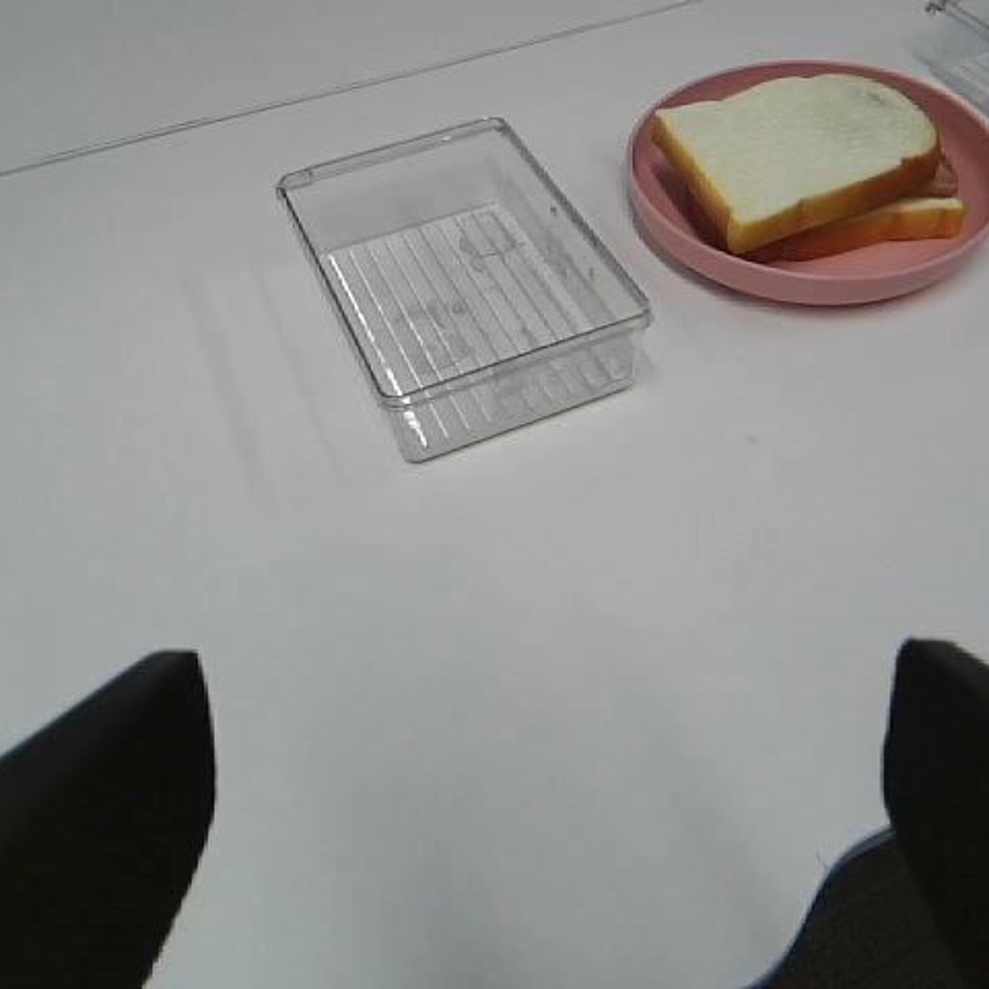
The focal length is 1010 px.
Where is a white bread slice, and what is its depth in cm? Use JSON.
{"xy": [800, 153], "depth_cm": 54.3}
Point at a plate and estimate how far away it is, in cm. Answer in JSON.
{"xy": [872, 273], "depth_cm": 54.6}
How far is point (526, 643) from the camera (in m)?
0.411
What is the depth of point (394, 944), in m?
0.338
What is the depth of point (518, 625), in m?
0.417
